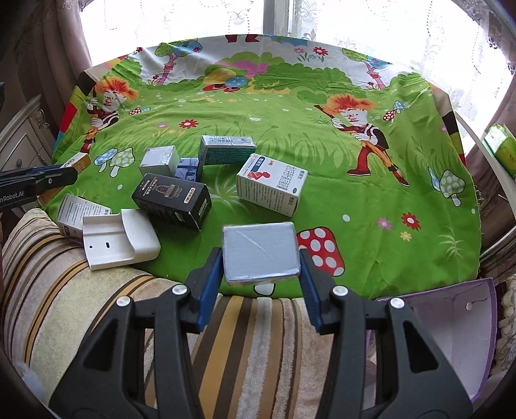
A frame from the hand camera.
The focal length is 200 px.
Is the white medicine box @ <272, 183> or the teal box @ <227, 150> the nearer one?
white medicine box

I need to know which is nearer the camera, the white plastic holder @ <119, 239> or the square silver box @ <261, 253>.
square silver box

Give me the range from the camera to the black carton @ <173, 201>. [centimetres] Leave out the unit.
18.5

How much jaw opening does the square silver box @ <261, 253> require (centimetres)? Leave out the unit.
4.3

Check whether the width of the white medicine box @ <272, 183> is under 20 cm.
Yes

